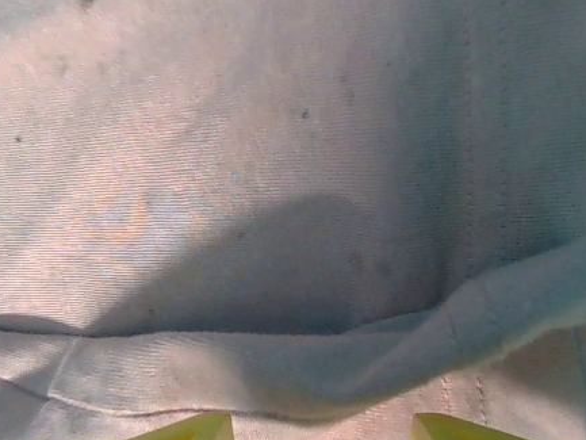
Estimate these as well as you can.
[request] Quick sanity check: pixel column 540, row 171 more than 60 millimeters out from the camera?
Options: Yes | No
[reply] Yes
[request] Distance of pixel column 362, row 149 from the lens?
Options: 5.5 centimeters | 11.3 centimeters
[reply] 11.3 centimeters
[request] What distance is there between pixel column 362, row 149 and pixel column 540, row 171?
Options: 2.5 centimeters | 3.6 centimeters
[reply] 3.6 centimeters
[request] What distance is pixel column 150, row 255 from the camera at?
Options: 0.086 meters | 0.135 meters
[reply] 0.135 meters
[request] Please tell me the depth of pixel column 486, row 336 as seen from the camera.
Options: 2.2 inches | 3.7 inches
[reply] 3.7 inches
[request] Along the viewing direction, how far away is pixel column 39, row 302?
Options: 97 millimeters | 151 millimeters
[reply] 151 millimeters
